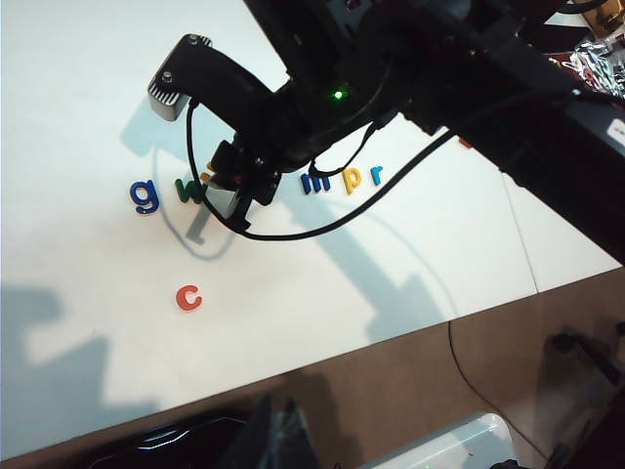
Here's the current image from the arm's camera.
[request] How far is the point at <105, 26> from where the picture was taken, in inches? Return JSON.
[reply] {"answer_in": 18.1}
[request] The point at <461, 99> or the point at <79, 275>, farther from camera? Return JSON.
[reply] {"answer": "point at <79, 275>"}
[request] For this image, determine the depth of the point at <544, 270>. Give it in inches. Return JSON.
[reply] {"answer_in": 25.9}
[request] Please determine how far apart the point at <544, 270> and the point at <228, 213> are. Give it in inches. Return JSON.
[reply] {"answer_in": 20.4}
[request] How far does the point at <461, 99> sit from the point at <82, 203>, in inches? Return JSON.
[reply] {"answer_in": 13.6}
